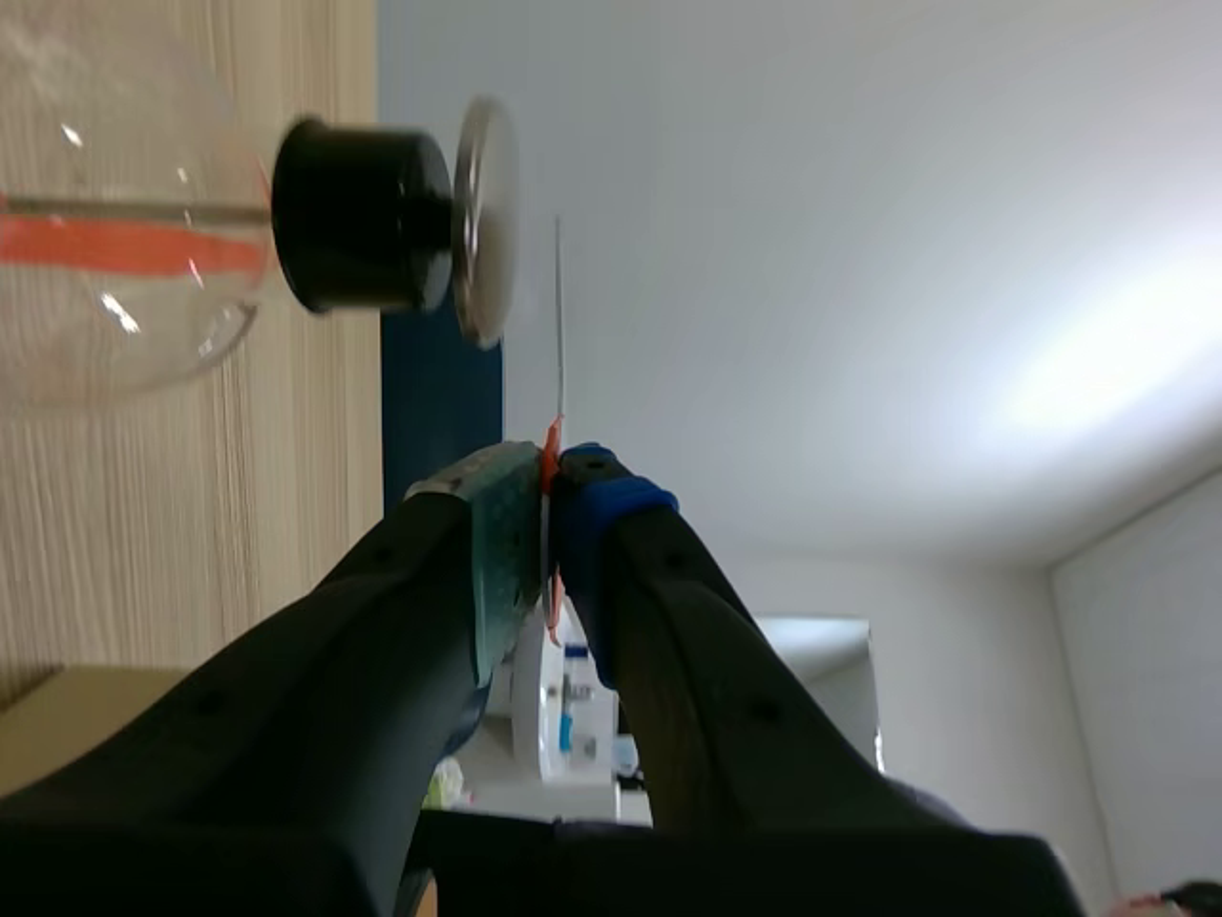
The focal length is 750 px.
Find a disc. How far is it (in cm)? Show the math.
Location: (482, 218)
Opposite edges: (486, 96), (486, 346)
Size in the image = 346 - 96 = 250 px
Real size ≈ 4.7 cm
Depth = focal length · real size / size in the image = 750 · 4.7 / 250 = 14.1 cm
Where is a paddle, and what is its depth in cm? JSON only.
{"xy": [558, 325], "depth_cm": 156.3}
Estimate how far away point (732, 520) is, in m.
2.47
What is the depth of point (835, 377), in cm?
169.8
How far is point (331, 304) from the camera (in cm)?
15.2
